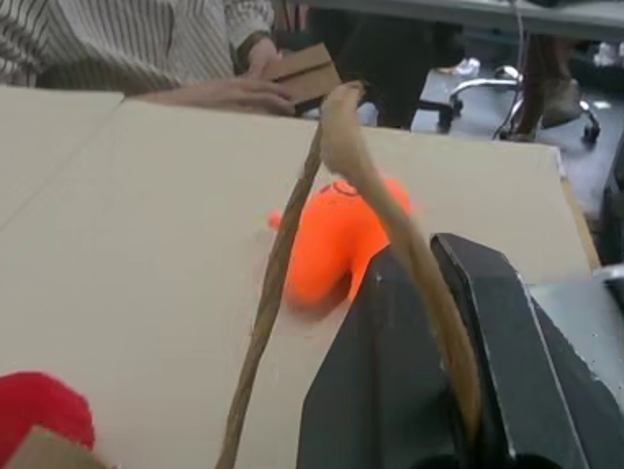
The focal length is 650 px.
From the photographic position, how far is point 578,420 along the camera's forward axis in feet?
0.200

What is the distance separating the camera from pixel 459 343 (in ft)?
0.210

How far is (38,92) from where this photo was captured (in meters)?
0.744

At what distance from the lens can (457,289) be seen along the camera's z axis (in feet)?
0.254

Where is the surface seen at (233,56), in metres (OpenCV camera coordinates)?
(-0.136, -0.304, 1.110)

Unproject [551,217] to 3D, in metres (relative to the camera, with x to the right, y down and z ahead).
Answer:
(0.201, -0.014, 0.538)

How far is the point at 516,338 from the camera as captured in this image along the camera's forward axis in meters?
0.068

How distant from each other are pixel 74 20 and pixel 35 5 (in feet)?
0.179

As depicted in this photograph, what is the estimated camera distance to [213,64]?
1.059 metres

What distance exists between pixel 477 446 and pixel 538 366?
0.011 meters

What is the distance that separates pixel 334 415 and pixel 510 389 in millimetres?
17

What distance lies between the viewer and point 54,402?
30.3 cm

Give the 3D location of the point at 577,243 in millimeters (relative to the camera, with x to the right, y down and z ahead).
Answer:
(211, 8, 506)

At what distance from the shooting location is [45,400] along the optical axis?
0.302 meters

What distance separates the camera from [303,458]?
2.44 inches
